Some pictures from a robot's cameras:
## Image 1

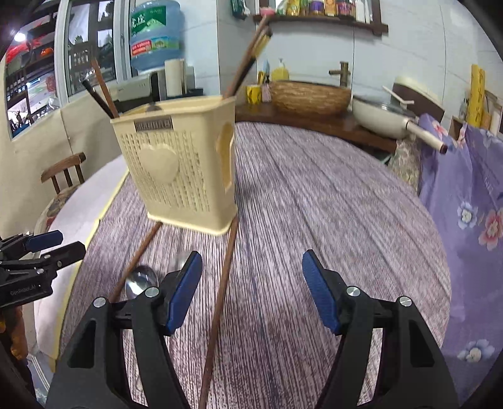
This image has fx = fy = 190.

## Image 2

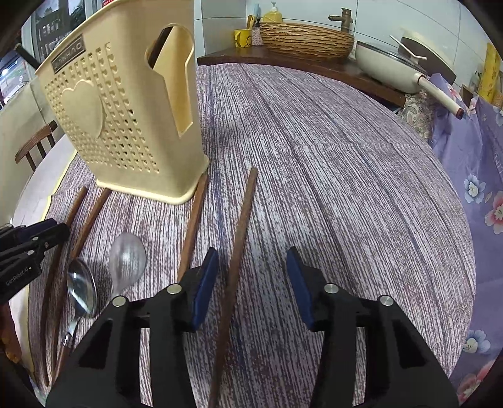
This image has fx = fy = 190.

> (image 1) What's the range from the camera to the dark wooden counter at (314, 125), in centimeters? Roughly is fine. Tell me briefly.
Close to 66 centimeters.
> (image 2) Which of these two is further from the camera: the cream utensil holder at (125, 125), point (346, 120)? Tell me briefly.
Point (346, 120) is the farther one.
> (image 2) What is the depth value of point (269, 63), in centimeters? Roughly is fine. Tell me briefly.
Looks like 53 centimeters.
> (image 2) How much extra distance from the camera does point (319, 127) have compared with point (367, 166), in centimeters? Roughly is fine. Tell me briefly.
Approximately 4 centimeters.
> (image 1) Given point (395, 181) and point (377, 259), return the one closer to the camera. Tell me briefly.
Point (377, 259) is closer to the camera.
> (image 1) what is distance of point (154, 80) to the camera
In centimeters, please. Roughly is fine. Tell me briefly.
It's roughly 61 centimeters from the lens.
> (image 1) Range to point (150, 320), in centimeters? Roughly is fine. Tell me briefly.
The camera is 6 centimeters from point (150, 320).
